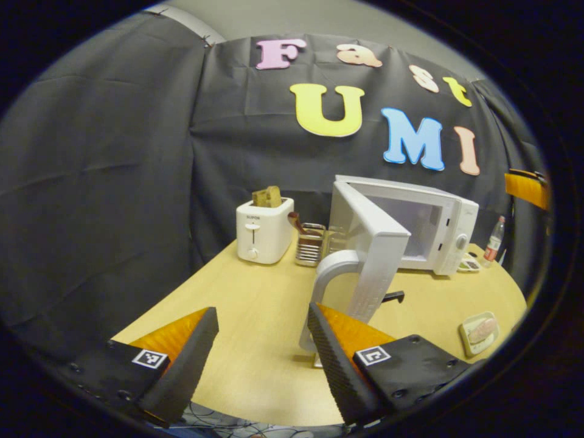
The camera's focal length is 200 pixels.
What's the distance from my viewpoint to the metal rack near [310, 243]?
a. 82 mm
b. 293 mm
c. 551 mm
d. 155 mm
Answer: c. 551 mm
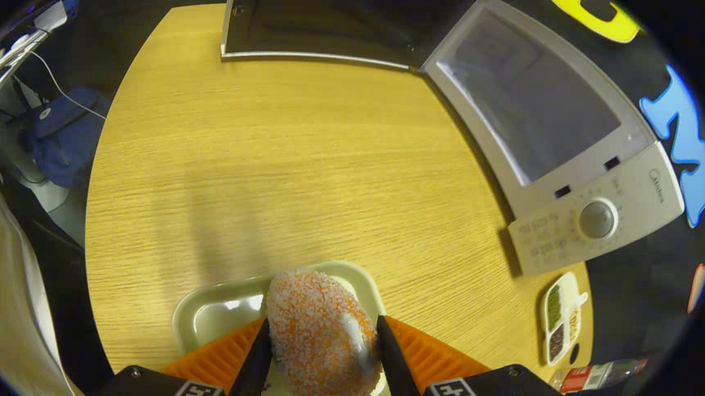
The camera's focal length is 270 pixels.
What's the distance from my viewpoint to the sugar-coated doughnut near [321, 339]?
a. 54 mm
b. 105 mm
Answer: b. 105 mm
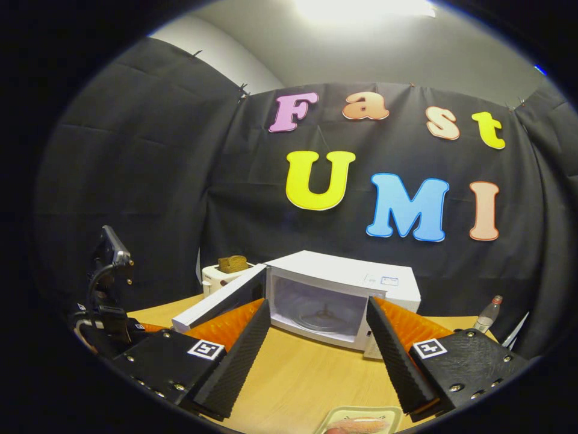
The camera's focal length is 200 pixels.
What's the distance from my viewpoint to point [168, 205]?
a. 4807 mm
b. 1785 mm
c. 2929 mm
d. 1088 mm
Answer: d. 1088 mm
